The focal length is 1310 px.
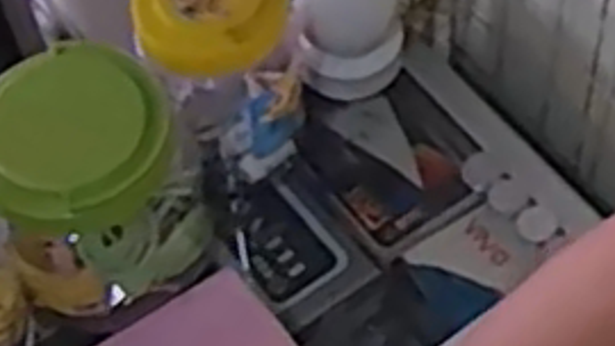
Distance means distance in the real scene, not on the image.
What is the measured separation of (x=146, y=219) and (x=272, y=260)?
146 mm

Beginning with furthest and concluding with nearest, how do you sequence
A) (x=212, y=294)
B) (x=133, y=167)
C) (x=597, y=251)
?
(x=212, y=294) > (x=133, y=167) > (x=597, y=251)

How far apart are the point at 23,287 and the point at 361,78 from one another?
10.87 inches

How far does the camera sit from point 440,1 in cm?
99.7

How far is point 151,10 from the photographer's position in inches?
30.46

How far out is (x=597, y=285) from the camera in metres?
0.306

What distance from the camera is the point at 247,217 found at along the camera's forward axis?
0.910 meters

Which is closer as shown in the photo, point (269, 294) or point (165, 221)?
point (165, 221)

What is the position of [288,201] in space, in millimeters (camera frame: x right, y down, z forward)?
(-14, 20, 909)

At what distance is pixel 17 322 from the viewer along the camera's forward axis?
0.783m

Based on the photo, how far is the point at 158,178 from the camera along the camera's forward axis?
2.483 ft

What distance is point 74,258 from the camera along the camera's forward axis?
0.762 metres

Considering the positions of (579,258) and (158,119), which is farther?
(158,119)

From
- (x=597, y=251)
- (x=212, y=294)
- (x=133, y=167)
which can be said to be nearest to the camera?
(x=597, y=251)

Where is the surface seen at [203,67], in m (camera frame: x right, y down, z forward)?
(-0.062, -0.063, 0.780)

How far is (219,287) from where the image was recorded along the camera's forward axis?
2.768ft

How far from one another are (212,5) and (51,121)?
0.116m

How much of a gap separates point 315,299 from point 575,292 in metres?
0.587

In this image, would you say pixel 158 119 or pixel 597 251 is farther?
pixel 158 119

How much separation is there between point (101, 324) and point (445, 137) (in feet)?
0.896

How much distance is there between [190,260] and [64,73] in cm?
14.8

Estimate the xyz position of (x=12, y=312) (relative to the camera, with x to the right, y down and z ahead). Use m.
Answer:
(-0.178, 0.084, 0.780)

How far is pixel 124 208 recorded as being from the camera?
75.5 cm
